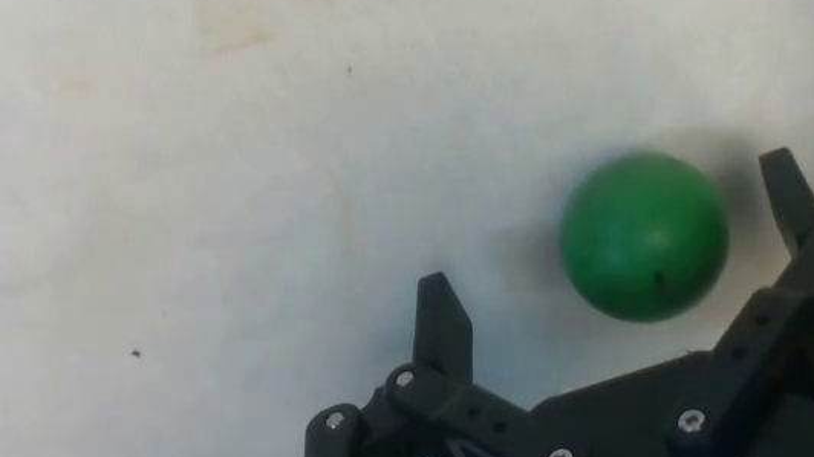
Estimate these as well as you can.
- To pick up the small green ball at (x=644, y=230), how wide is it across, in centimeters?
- The real width of the small green ball at (x=644, y=230) is roughly 4.2 centimeters.
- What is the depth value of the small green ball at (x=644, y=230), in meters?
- Looking through the camera, the small green ball at (x=644, y=230) is about 0.224 meters away.
